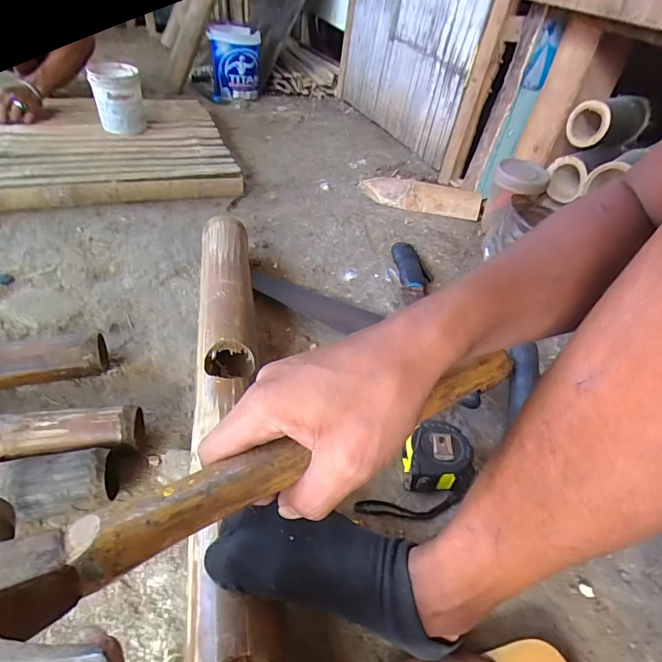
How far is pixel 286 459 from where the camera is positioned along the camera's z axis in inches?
7.82

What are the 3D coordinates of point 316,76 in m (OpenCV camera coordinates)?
(-0.061, -1.045, 1.688)

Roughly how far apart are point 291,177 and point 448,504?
855 mm

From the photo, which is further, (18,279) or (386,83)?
(386,83)

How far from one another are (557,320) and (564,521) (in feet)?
0.38

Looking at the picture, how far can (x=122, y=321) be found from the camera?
63.6 cm

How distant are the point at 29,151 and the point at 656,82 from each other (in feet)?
4.32

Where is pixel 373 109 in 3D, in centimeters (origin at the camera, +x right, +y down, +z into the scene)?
(14.7, -76.9, 142.7)

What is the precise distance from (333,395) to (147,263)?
2.117 ft

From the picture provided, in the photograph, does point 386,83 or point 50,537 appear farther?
point 386,83

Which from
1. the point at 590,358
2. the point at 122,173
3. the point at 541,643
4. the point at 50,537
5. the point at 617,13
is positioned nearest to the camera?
the point at 50,537

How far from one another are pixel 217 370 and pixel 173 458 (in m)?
0.12

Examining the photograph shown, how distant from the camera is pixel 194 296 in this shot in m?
0.69

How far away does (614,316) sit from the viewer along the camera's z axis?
0.18 m

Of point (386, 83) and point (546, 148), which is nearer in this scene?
point (546, 148)

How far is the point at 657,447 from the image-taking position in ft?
0.60

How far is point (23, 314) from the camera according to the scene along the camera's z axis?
627mm

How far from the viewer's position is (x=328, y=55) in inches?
71.10

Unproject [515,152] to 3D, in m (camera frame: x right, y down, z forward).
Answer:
(0.442, -0.428, 0.985)

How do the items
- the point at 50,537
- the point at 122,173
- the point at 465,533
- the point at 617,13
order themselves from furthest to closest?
1. the point at 122,173
2. the point at 617,13
3. the point at 465,533
4. the point at 50,537

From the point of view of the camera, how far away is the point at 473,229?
946 millimetres

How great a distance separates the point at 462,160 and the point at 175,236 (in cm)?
77.3

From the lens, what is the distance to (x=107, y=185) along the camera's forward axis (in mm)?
852
